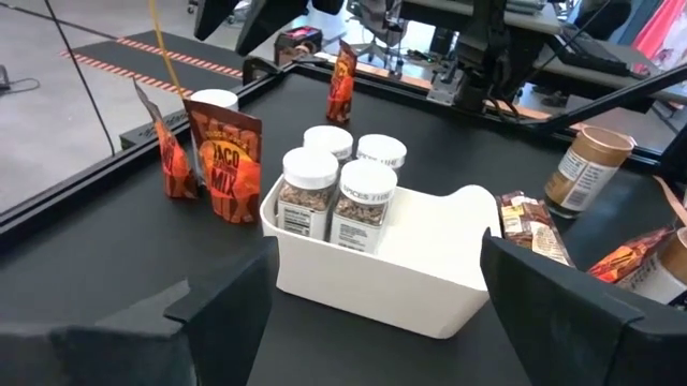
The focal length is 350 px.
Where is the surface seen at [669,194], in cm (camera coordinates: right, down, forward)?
(53.0, -0.3, 56.4)

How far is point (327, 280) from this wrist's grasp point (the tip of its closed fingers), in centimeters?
18.1

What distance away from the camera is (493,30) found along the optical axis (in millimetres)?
579

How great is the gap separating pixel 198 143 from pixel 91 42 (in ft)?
12.01

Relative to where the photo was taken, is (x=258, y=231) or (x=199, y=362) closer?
(x=199, y=362)

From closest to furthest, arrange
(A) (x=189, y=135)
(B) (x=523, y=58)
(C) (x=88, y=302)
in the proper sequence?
(C) (x=88, y=302)
(A) (x=189, y=135)
(B) (x=523, y=58)

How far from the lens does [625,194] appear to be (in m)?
0.54

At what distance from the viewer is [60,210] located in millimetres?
343

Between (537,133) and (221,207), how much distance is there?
581 millimetres

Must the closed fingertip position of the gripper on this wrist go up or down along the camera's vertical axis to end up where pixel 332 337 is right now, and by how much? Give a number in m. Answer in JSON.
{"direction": "down", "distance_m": 0.098}

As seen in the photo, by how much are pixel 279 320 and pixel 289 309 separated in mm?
13

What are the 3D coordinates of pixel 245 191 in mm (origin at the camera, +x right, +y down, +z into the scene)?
(-101, -5, 348)

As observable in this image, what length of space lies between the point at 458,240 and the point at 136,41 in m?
3.80

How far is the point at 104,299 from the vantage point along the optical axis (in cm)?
28.4

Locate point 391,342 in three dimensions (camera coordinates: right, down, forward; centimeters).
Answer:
(3.8, 12.4, 29.4)

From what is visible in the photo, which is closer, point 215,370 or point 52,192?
point 215,370

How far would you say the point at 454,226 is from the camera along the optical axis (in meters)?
0.35

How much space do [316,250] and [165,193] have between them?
230 millimetres

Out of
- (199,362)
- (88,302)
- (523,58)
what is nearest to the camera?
(199,362)

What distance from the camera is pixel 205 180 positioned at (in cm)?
40.5

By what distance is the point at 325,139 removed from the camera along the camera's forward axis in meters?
0.32

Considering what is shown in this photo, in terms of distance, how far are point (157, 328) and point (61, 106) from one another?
294.3cm

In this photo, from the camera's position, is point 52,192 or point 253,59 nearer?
point 52,192

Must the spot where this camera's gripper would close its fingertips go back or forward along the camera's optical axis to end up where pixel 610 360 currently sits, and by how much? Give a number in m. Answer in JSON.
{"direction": "back", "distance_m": 0.049}

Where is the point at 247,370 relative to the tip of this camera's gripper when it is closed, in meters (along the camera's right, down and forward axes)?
(-0.034, 0.024, -0.025)

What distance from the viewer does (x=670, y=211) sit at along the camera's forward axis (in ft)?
1.72

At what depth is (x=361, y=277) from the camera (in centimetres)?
27.0
